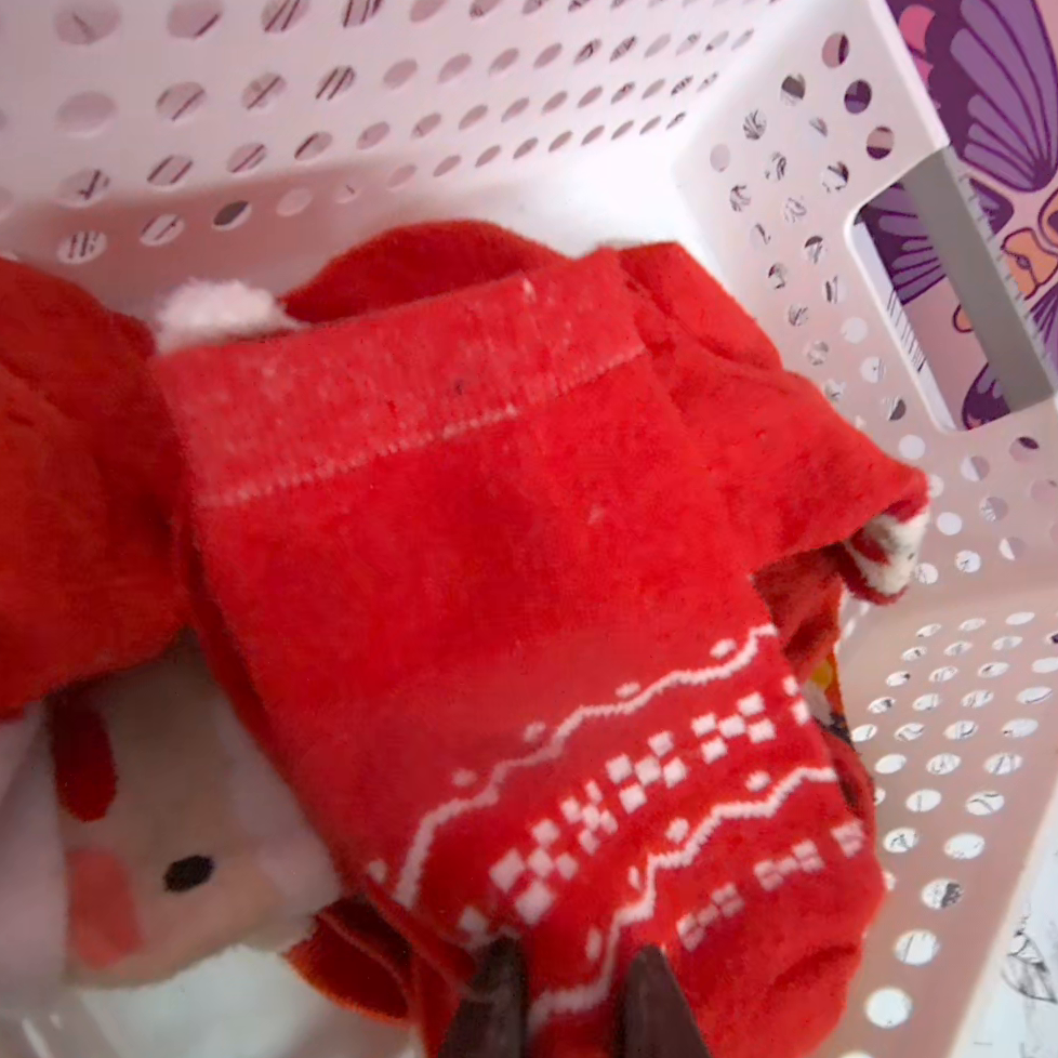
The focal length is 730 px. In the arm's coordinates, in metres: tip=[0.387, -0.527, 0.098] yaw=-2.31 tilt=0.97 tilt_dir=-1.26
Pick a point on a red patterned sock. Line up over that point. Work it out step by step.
Red patterned sock: at (472, 610)
Where the gripper would land: (577, 984)
Offset right in the picture ~ -0.021 m
Offset up in the picture ~ 0.043 m
Picture right, in the arm's axes = (cos(yaw), sin(yaw)) = (cos(-2.31), sin(-2.31)) = (-0.674, -0.739)
Picture up, in the arm's axes = (-sin(yaw), cos(yaw)) = (0.739, -0.674)
Move = offset right * picture right + offset up * picture up = -0.021 * (-0.674, -0.739) + 0.043 * (0.739, -0.674) = (0.046, -0.013) m
New position = tip + move = (0.387, -0.527) + (0.046, -0.013) = (0.433, -0.540) m
Distance to move = sqrt(0.046**2 + (-0.013)**2) = 0.048 m
Already lined up (within 0.02 m)? 0.048 >= 0.02, so no
